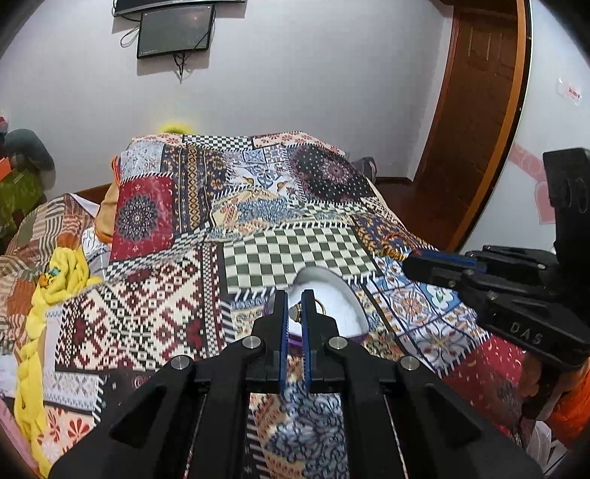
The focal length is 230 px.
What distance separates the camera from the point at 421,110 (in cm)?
160.4

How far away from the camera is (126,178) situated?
0.446 meters

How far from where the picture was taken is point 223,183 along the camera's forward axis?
0.516 m

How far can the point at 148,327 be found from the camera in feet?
0.626

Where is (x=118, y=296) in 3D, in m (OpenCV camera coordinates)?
(-0.200, 0.064, 0.201)

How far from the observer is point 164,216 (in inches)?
17.86

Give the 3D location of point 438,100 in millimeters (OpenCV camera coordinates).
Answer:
(1271, -1231, 1478)

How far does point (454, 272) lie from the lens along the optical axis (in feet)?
0.384

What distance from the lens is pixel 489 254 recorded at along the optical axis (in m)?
0.122

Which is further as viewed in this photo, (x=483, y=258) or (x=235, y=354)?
(x=483, y=258)

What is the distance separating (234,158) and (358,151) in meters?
1.321

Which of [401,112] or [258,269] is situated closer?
[258,269]

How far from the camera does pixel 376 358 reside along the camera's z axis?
0.233 feet

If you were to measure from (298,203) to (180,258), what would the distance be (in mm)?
282

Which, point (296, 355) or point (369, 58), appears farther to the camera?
point (369, 58)

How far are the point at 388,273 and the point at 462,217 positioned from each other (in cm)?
171.8

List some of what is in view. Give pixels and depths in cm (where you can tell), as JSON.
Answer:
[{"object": "yellow cloth", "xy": [49, 297]}, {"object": "orange sleeve", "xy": [570, 407]}, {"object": "patterned patchwork bedspread", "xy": [163, 297], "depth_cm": 21.7}, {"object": "white heart-shaped dish", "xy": [332, 297], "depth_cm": 23.6}, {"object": "wooden door", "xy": [480, 90]}, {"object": "gold ring", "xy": [297, 312]}]

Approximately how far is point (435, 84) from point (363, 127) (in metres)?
0.909
